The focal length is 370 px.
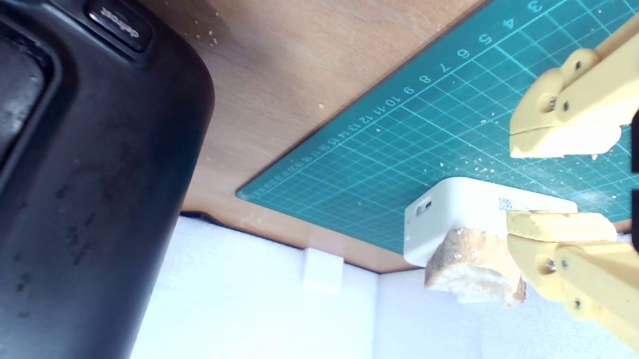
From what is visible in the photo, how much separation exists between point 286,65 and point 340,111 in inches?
2.42

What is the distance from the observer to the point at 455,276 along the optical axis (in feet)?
1.170

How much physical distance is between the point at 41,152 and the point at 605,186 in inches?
16.43

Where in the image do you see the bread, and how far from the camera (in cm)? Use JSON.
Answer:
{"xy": [467, 267], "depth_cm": 32.3}

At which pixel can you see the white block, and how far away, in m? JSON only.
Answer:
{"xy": [465, 210], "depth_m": 0.344}

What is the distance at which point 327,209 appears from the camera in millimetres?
478

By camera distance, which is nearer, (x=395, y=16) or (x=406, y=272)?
(x=395, y=16)

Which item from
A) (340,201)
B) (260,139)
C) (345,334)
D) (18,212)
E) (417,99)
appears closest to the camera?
(18,212)

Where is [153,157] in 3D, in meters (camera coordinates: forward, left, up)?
(0.181, 0.076, 0.015)

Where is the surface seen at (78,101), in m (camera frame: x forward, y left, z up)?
(0.155, 0.096, 0.036)

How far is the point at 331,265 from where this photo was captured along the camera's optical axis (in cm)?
66.6

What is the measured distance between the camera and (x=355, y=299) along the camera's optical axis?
69.0cm

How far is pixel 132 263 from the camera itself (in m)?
0.168

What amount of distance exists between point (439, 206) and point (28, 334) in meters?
0.327

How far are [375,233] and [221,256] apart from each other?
9.47 inches

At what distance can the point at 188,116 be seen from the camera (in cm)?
20.5

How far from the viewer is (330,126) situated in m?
0.317

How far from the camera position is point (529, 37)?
211 millimetres

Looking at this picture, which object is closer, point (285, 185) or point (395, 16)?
point (395, 16)
